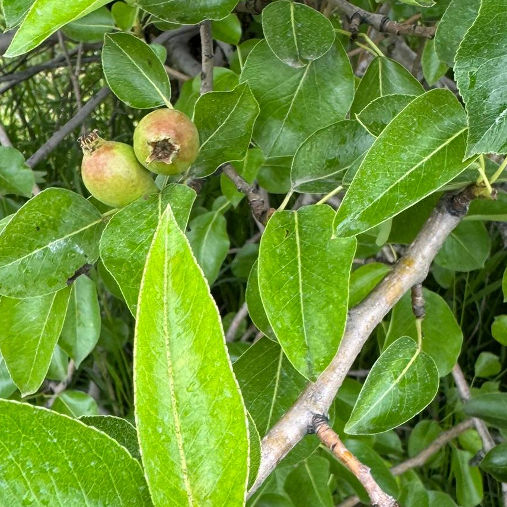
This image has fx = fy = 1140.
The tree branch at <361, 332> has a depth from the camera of 31 centimeters.
